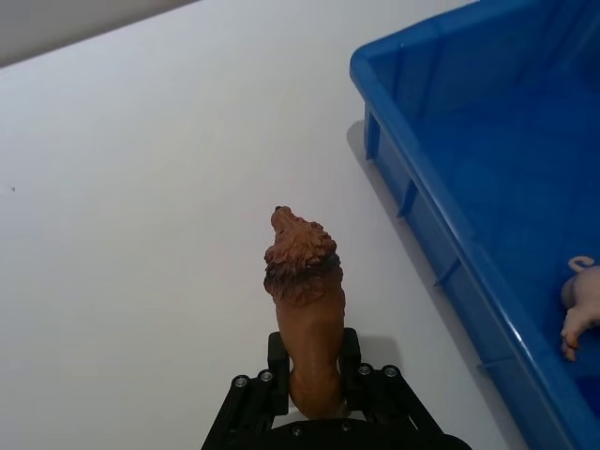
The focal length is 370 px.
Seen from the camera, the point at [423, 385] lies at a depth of 18.5 centimeters.
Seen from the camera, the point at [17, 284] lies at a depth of 22.4 centimeters.
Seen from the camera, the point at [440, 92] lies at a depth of 22.4 centimeters.
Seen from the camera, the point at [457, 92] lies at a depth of 23.0 centimeters.
